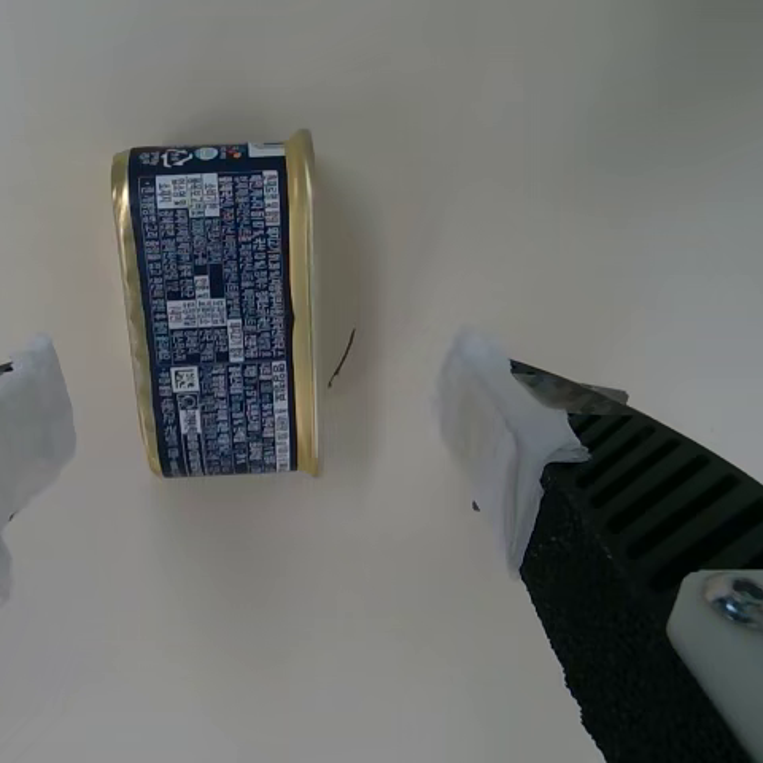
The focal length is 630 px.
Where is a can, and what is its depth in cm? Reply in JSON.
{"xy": [213, 218], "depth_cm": 15.8}
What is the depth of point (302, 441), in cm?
18.1
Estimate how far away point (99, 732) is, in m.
0.264
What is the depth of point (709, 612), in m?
0.061
